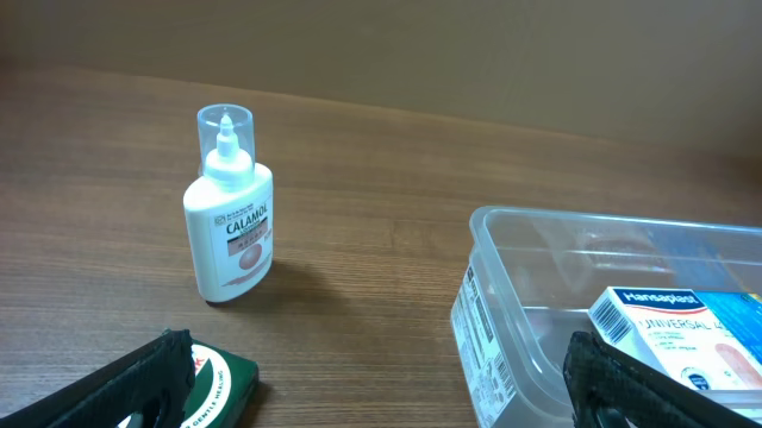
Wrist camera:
- How far in the gripper's pointing direction does the white Calamol bottle lie beyond the fingertips?
- 14.0cm.
- Tell me if the container located at (549, 257) is further right than the fingers.
- Yes.
- is it lined up with the white Calamol bottle within 5cm or not
- No.
- What's the approach-axis offset to the container located at (549, 257) from the fingertips?
- 17.5cm.
